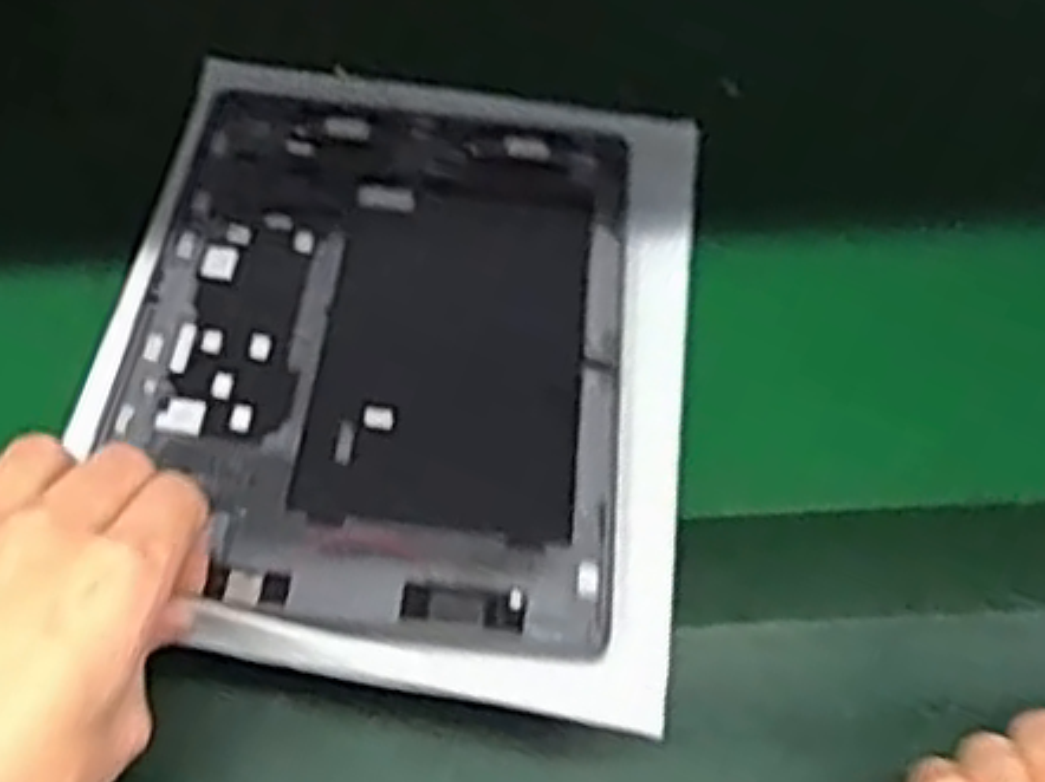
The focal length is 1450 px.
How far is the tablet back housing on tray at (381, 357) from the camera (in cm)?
50.6
